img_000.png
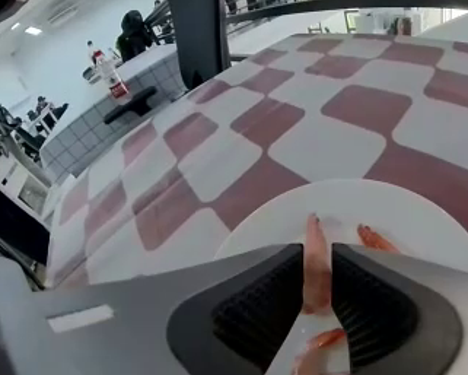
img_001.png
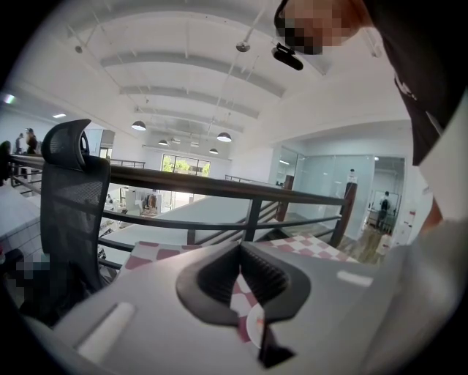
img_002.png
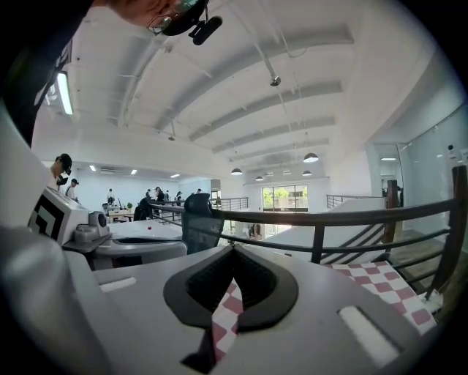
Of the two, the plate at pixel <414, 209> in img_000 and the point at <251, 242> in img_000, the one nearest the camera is the plate at pixel <414, 209> in img_000.
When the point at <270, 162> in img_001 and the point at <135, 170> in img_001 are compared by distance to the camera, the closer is the point at <135, 170> in img_001.
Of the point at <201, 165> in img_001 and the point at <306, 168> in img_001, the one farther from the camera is the point at <201, 165> in img_001.
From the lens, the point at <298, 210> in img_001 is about three thousand nine hundred ninety-six millimetres away.
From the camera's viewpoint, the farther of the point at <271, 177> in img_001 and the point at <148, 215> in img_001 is the point at <148, 215> in img_001.
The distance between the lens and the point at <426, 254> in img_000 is eighty-four millimetres.
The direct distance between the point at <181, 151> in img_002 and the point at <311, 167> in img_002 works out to six thousand seventy-seven millimetres.
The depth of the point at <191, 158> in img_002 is four thousand five hundred thirty-three millimetres.
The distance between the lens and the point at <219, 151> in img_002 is five thousand two hundred seventy-five millimetres.
